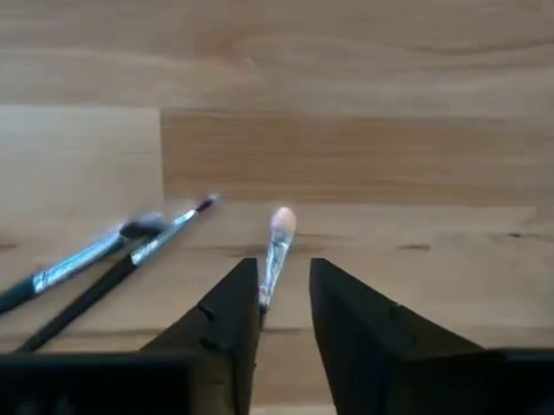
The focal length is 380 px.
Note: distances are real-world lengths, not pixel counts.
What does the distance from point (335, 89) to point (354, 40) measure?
0.052 ft

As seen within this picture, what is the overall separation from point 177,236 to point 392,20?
0.339 feet

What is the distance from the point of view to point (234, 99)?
123 mm

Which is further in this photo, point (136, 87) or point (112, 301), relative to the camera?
point (112, 301)

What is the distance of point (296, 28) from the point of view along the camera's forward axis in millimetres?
117

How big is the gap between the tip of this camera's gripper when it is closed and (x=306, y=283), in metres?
0.043

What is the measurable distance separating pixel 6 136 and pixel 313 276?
4.33 inches

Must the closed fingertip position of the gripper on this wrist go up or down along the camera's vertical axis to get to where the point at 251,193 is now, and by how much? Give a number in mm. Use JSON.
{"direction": "up", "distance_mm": 24}

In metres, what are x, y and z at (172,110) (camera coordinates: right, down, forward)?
(-0.035, -0.032, 0.122)

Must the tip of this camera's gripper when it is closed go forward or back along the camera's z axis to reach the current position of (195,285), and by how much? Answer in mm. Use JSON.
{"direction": "forward", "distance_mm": 36}

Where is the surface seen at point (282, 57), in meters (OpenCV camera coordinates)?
(0.002, -0.048, 0.120)

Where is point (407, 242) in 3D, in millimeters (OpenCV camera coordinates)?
(51, 14, 149)

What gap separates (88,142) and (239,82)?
0.055m

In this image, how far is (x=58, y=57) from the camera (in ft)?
0.368

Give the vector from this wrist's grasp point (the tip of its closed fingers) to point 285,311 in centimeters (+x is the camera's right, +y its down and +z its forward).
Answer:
(0.0, 2.4, 4.5)

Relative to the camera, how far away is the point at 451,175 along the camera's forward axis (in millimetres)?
141

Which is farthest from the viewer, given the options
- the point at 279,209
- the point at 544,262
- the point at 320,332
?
the point at 544,262

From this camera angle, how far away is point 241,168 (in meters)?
0.131

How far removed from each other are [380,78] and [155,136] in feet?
0.254

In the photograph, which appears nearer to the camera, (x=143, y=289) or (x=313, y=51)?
(x=313, y=51)

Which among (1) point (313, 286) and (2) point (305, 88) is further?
(2) point (305, 88)

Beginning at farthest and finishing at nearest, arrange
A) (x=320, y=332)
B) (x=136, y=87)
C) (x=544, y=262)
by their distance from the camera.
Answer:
1. (x=544, y=262)
2. (x=136, y=87)
3. (x=320, y=332)

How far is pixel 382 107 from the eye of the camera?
0.424 feet

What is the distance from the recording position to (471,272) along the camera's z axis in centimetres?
15.7

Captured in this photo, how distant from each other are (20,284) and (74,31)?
0.094 metres

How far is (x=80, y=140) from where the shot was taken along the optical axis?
12.2 centimetres

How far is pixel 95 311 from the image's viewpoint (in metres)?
0.145
